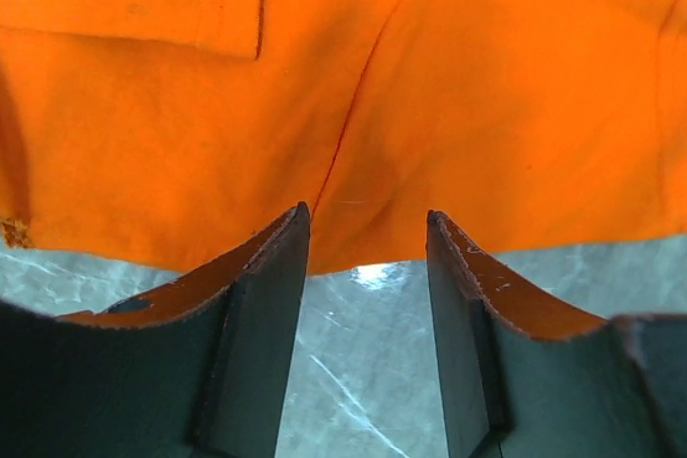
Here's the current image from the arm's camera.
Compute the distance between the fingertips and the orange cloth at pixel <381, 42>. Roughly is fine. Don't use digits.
Three inches
